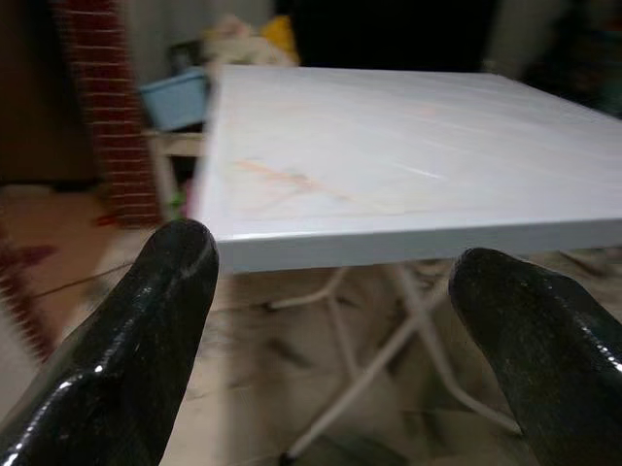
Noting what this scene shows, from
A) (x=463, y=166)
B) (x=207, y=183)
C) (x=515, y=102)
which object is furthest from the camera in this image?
(x=515, y=102)

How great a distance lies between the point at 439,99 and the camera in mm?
852

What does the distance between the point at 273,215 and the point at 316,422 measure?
0.651 meters

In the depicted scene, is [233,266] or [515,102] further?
[515,102]

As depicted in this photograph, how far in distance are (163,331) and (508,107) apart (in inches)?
37.37

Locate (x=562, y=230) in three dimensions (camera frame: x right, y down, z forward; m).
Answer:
(0.271, -0.002, 0.427)

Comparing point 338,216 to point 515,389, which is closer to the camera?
point 515,389

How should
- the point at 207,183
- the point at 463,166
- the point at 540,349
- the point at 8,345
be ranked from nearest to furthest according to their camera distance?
the point at 540,349
the point at 207,183
the point at 463,166
the point at 8,345

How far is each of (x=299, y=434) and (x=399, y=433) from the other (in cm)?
23.8

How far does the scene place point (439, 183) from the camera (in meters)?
0.480

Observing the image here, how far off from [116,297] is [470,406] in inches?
39.70

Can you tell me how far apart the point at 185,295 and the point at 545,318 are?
67 millimetres

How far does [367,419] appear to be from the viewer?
96.0cm

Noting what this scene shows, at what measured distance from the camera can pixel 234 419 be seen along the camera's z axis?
0.944 m

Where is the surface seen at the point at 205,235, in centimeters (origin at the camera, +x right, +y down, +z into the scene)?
(-2.6, 0.1, 9.5)

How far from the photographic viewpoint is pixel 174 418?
7.7cm

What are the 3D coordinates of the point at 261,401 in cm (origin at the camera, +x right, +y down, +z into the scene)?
(-13.0, 42.4, 98.8)

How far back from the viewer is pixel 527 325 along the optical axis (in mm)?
74

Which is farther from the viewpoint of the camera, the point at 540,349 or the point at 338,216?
the point at 338,216

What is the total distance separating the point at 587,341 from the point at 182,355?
0.235 ft

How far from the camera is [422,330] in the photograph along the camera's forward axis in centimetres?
77.4

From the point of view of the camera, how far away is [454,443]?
3.003ft

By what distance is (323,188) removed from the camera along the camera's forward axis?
1.495ft
